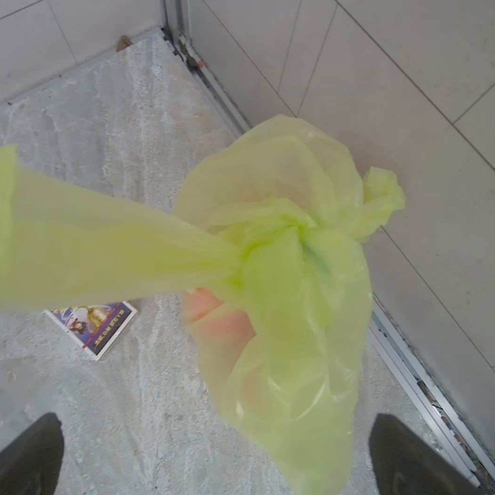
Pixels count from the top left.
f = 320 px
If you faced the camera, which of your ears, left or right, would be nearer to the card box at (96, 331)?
right
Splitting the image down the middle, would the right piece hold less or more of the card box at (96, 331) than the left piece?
less
